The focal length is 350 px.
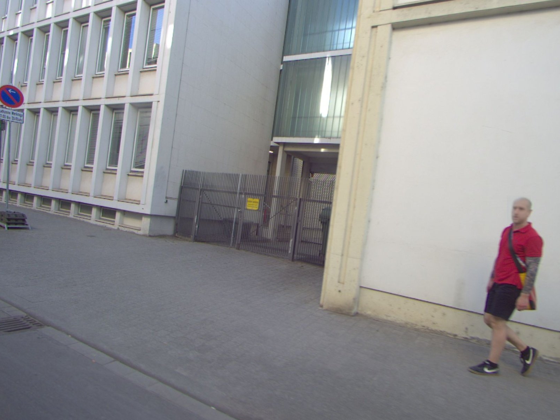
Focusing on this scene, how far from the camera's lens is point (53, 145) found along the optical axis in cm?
1401

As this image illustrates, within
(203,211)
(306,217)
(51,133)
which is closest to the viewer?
(306,217)

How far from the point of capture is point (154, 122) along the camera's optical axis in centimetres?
1051

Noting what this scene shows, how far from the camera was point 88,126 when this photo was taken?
12.7m

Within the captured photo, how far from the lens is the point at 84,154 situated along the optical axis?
12.7m

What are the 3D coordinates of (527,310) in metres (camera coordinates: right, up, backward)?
(2.41, -0.94, -3.26)

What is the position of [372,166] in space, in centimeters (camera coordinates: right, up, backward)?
(134, 61, -498)

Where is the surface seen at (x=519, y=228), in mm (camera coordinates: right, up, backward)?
(2470, -177, -3472)

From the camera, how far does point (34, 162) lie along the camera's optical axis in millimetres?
13880

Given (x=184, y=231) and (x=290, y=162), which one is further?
(x=290, y=162)

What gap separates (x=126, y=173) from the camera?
11303 millimetres

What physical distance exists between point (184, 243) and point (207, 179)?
2733mm

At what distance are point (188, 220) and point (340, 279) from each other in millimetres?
7388

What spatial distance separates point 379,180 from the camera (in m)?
5.05

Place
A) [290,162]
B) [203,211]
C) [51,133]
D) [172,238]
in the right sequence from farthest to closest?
1. [290,162]
2. [51,133]
3. [203,211]
4. [172,238]

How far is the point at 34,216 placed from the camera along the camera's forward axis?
12.5 m

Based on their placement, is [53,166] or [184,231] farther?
[53,166]

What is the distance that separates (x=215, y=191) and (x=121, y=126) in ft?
12.1

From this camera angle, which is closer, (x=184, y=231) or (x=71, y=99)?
(x=184, y=231)

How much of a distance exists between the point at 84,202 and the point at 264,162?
694 centimetres

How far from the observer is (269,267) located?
25.9 ft

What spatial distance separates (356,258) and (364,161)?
1377 millimetres

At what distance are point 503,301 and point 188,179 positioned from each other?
9.64 metres
